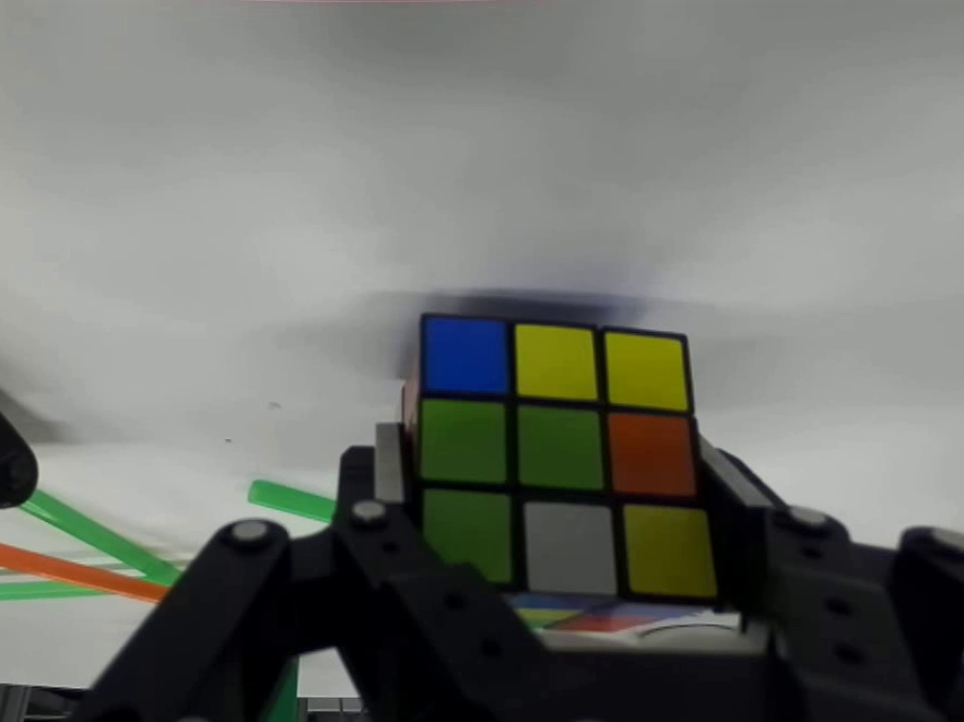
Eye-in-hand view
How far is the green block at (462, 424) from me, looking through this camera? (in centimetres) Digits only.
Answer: 14.7
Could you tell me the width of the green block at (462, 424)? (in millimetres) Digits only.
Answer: 17
